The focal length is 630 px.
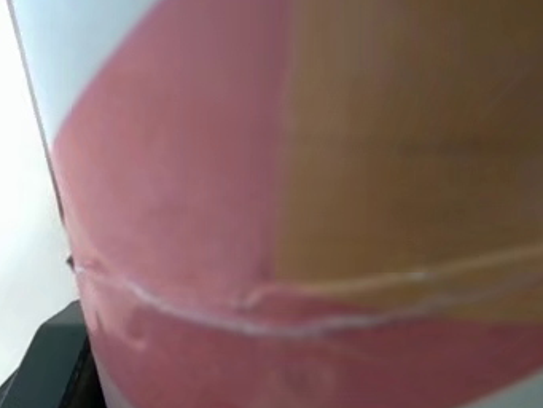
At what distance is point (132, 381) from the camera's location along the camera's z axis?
5.9cm

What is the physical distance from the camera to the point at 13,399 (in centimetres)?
6.4

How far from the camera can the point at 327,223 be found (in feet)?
0.157

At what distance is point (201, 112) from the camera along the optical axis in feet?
0.155

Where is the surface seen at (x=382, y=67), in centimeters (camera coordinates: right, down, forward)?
(0.8, -0.9, 4.3)

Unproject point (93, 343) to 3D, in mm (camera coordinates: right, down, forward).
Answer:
(-19, 15, 65)

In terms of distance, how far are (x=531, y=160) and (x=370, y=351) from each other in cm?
2.0

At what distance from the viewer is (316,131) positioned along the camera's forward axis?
0.046 metres

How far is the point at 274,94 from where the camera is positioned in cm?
4.6

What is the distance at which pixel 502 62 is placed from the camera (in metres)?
0.042

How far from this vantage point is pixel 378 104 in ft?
0.145

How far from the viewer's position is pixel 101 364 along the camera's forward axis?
6.4 cm

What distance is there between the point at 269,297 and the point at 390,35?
23mm

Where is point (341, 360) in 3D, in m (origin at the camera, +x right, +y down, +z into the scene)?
(0.006, 0.013, 0.053)

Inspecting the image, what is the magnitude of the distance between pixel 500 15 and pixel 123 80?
28 mm
